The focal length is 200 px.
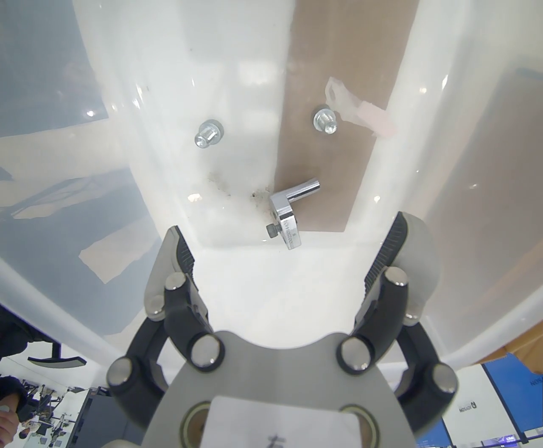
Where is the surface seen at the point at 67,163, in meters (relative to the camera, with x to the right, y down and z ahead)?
(-0.116, -0.027, 0.098)

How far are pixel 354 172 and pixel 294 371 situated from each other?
0.13 meters

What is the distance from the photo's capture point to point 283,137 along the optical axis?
12.7cm

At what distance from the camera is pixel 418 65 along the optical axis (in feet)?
0.35

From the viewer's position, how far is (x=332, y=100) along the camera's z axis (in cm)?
11.5

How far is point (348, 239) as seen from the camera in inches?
7.34

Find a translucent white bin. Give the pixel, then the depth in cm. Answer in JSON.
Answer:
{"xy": [424, 127], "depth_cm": 12.7}

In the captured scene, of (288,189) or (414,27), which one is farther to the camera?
(288,189)

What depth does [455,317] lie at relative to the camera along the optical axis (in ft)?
0.40

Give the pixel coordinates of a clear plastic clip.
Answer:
(356,107)

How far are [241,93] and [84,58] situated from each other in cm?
8.2

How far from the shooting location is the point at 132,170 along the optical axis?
129 millimetres

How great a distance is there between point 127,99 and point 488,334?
0.23 meters

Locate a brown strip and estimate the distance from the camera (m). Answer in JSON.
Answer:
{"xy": [322, 178], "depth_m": 0.147}

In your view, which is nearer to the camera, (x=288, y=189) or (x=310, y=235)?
(x=288, y=189)

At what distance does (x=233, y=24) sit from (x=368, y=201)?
0.462 feet

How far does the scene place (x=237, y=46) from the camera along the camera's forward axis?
0.316ft

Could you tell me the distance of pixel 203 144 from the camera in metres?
0.10

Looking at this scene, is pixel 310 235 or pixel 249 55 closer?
pixel 249 55

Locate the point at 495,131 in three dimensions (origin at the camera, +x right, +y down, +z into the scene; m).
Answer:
(0.128, -0.050, 0.117)
